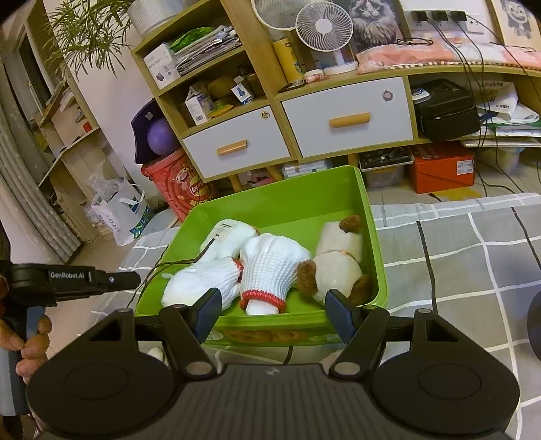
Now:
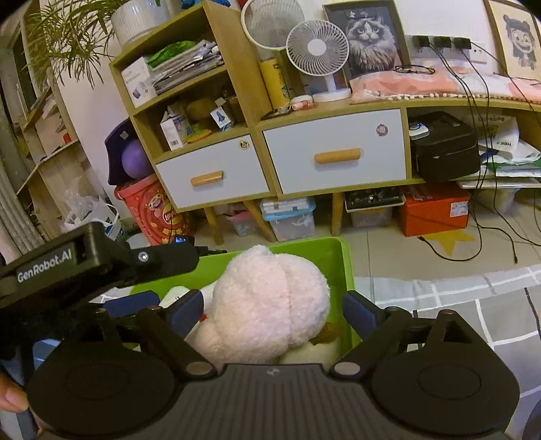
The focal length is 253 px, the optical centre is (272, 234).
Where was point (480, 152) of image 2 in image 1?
[479, 114]
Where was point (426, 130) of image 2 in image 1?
[427, 95]
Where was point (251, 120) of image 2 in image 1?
[269, 93]
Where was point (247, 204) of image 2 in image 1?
[270, 170]
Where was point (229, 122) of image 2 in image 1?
[249, 96]
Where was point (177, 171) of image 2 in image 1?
[202, 143]
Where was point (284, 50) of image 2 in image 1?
[294, 30]
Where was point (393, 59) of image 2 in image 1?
[394, 33]
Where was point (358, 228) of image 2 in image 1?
[373, 187]
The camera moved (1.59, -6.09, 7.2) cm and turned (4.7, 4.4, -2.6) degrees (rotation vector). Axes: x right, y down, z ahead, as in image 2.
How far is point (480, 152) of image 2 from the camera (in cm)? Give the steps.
Same point in image 1: (479, 114)
Lens distortion: too large to triangulate
Depth by eye ~ 50.2 cm
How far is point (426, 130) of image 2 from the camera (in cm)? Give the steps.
Same point in image 1: (427, 95)
Lens distortion: too large to triangulate
Depth by eye ~ 51.8 cm
